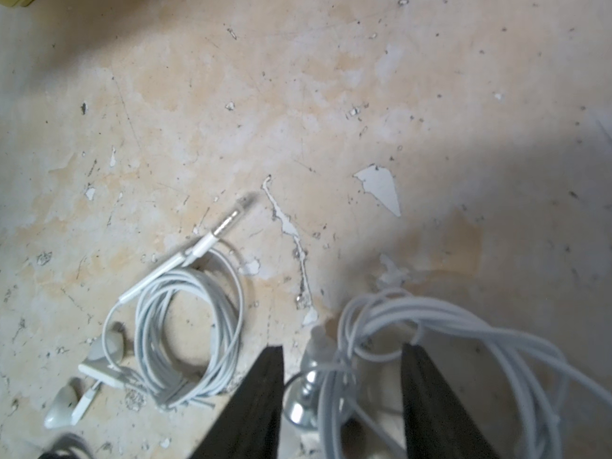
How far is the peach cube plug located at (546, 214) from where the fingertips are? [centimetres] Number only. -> not visible
